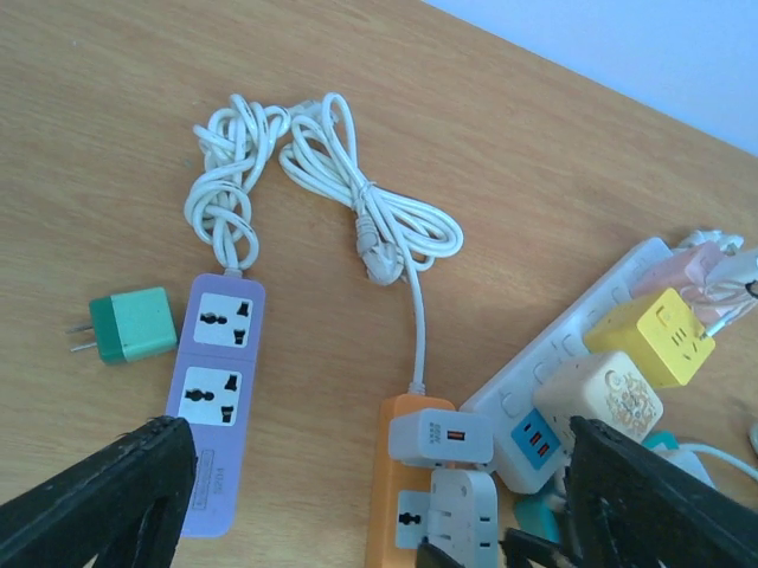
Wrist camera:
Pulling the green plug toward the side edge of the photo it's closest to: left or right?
Left.

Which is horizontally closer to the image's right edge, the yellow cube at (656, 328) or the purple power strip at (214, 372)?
The yellow cube.

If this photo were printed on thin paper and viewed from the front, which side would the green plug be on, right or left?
Left.

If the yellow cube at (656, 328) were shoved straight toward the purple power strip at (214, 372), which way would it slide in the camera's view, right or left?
Left.

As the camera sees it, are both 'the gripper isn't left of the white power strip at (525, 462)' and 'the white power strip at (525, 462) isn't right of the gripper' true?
No.

